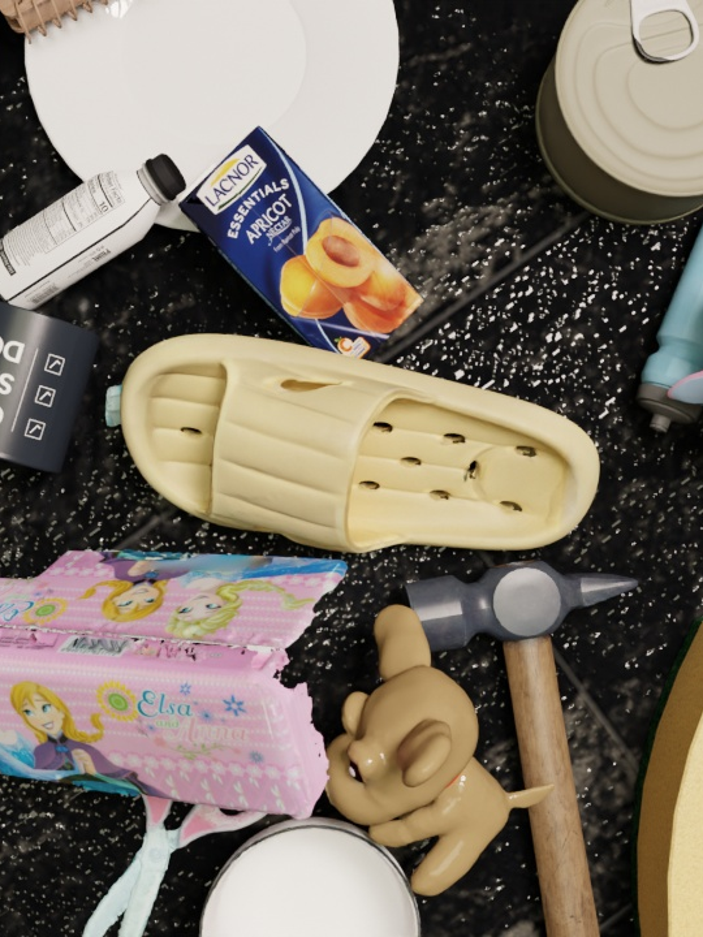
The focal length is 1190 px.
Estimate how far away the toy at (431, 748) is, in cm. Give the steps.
Edges: (377, 616), (546, 798)
Real size: about 12.5 cm
Apparent size = sqrt((546 - 377)^2 + (798 - 616)^2) = 248 px
Depth = focal length * real size / apparent size = 1190 * 12.5 / 248 = 60.0 cm
